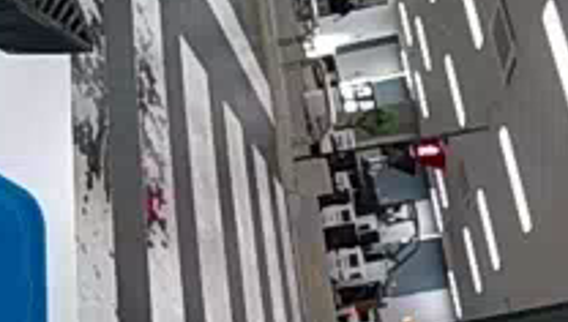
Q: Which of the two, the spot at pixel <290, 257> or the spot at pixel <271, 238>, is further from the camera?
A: Between the spot at pixel <290, 257> and the spot at pixel <271, 238>, the greater distance from the camera belongs to the spot at pixel <290, 257>.
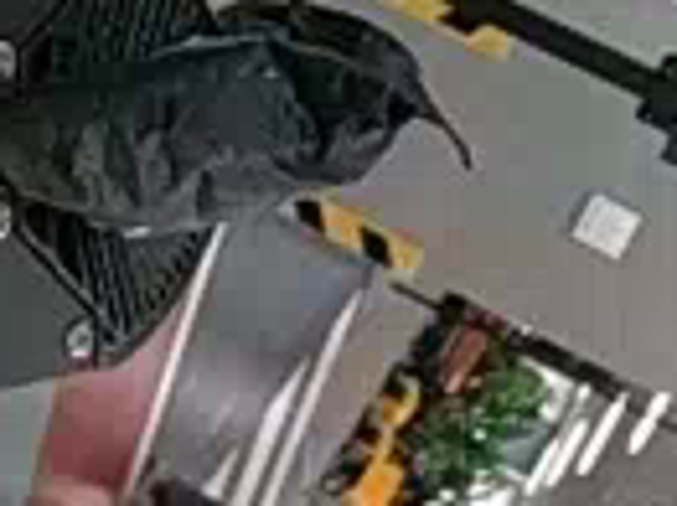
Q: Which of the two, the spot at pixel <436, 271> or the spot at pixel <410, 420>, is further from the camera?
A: Between the spot at pixel <436, 271> and the spot at pixel <410, 420>, the greater distance from the camera belongs to the spot at pixel <410, 420>.
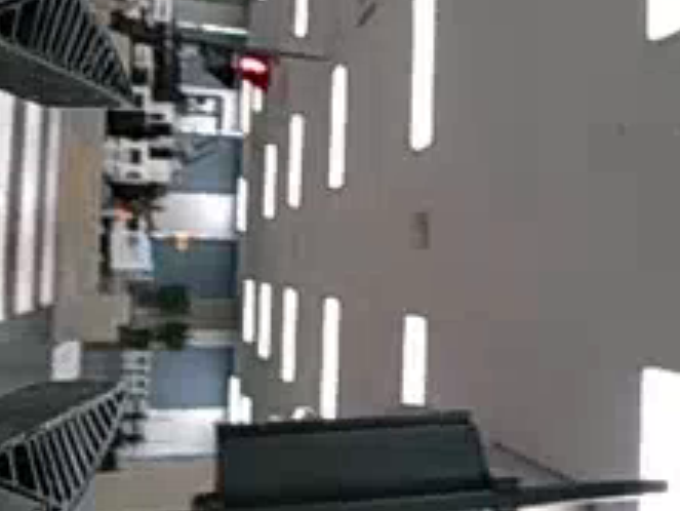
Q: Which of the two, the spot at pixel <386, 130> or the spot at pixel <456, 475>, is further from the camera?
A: Between the spot at pixel <386, 130> and the spot at pixel <456, 475>, the greater distance from the camera belongs to the spot at pixel <386, 130>.
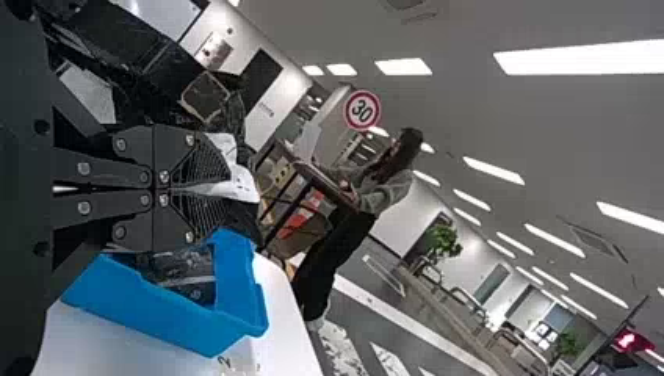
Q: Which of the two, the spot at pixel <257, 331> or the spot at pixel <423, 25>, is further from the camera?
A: Between the spot at pixel <257, 331> and the spot at pixel <423, 25>, the greater distance from the camera belongs to the spot at pixel <423, 25>.
